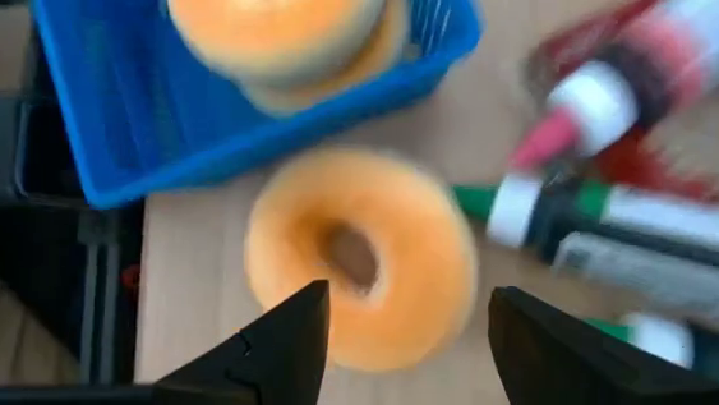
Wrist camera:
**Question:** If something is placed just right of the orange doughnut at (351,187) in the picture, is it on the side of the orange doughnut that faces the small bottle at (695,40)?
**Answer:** Yes.

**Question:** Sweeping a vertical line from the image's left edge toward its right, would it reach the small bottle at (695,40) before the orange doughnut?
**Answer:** No.

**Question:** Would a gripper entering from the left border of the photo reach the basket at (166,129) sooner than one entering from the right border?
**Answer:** Yes.

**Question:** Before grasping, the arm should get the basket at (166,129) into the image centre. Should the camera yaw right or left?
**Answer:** Left.

